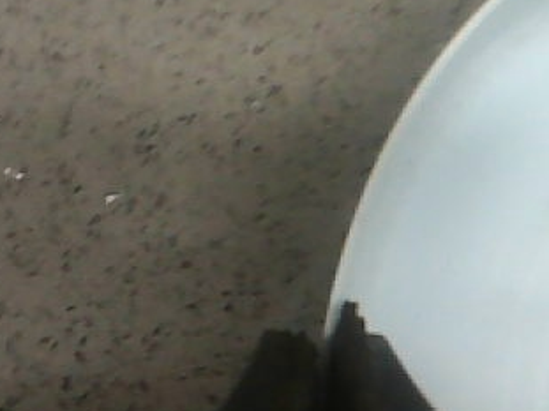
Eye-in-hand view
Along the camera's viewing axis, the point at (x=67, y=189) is 21.2 centimeters out.
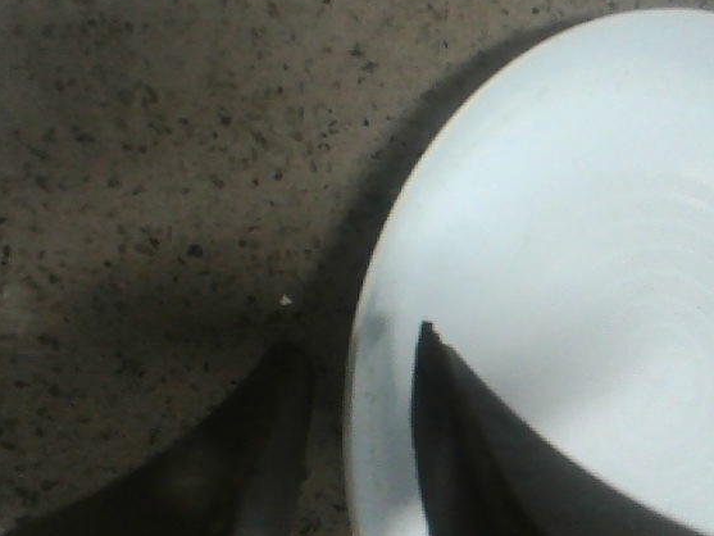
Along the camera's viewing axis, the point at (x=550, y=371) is 15.3 centimeters out.
